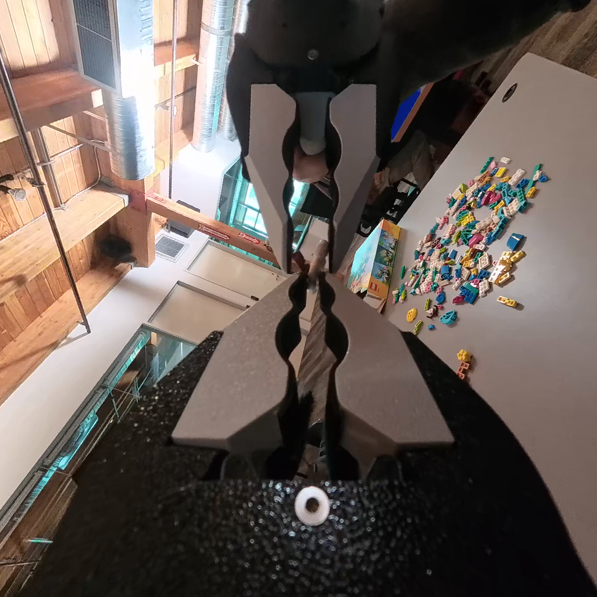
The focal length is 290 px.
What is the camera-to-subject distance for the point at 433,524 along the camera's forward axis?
4.6 cm

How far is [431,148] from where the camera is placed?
1.894m

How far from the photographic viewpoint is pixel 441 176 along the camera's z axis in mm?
747

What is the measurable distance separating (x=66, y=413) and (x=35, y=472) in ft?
1.892

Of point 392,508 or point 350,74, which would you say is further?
point 350,74

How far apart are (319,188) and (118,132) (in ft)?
6.202

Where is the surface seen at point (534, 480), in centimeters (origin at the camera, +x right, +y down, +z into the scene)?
(4.7, 3.6, 5.5)

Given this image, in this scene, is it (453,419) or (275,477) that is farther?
(275,477)

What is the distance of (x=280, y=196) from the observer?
0.493 ft

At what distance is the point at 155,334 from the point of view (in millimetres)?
4299

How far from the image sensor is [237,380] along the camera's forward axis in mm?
78

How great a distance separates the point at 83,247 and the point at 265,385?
16.001 feet

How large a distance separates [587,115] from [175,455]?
1.908 feet

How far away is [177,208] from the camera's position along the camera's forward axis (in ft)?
13.127

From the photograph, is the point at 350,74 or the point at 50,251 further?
the point at 50,251

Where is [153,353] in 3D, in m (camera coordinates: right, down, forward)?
(-2.039, 0.783, 4.163)

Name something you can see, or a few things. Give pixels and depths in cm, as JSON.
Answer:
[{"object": "grey table", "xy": [562, 333], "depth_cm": 29.1}]

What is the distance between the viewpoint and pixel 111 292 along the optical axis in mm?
4359
